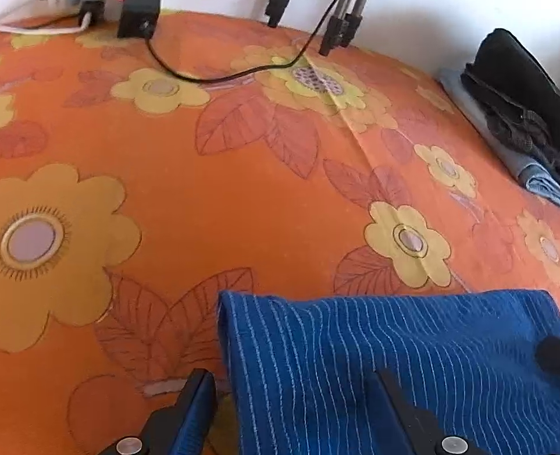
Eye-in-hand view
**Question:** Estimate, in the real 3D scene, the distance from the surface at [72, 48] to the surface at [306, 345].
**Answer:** 335 millimeters

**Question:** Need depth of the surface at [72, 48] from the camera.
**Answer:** Somewhere near 268 millimeters.

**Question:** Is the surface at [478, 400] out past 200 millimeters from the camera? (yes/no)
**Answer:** No

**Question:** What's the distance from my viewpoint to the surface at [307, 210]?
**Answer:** Estimated at 197 millimeters.

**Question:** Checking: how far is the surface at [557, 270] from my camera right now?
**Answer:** Roughly 269 millimeters from the viewpoint.

